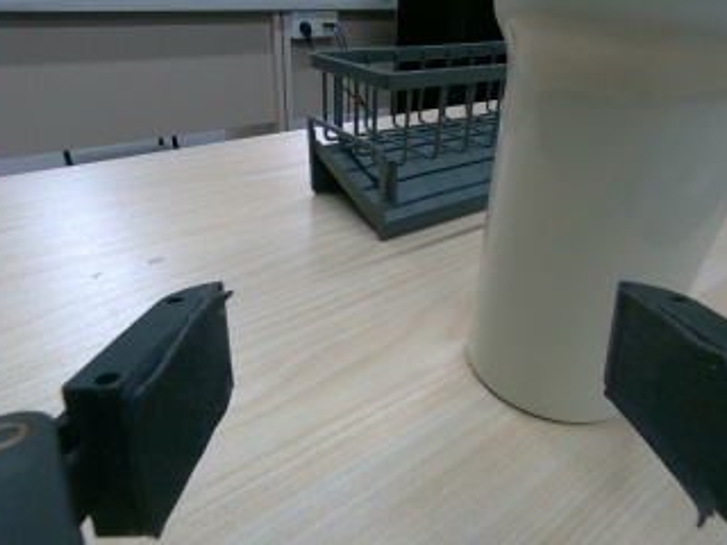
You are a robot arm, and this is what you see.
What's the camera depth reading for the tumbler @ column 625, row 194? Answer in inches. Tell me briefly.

Maybe 5.7 inches.

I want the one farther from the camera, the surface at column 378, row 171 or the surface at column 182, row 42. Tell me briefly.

Probably the surface at column 182, row 42.

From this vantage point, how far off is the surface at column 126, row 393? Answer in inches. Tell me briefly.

That's 2.5 inches.

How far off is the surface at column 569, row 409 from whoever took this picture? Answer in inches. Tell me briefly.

About 7.6 inches.

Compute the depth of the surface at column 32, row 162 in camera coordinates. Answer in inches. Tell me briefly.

Maybe 55.4 inches.

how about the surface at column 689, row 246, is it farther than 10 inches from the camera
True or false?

False.

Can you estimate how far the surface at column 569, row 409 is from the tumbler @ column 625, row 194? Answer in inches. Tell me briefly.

About 3.6 inches apart.

